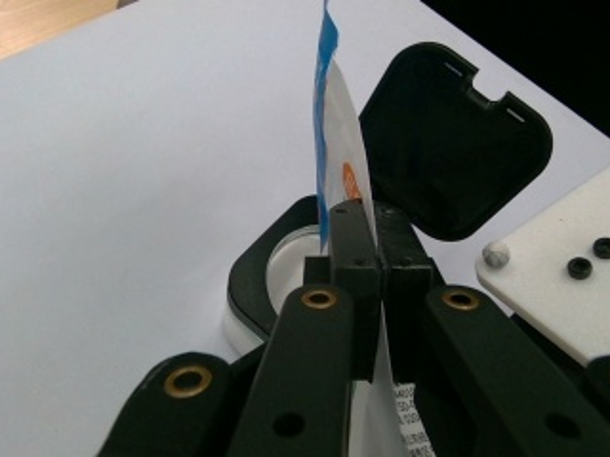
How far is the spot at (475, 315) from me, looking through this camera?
2.8 inches
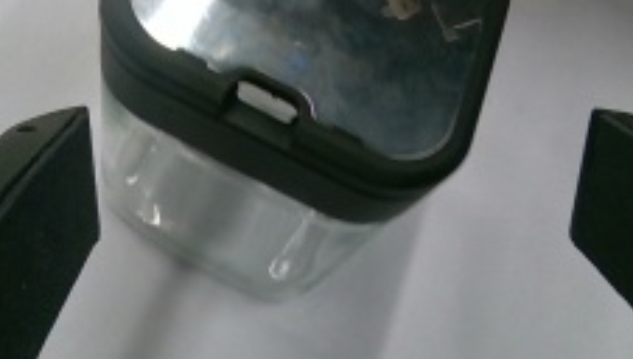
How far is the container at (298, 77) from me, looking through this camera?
4.3 inches
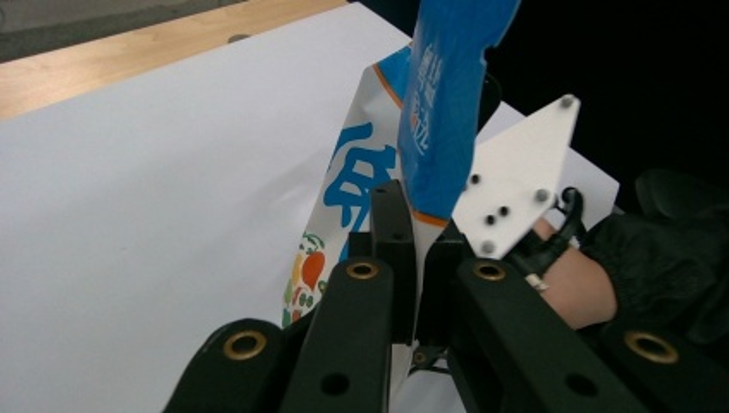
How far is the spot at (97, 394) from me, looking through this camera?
8.8 inches
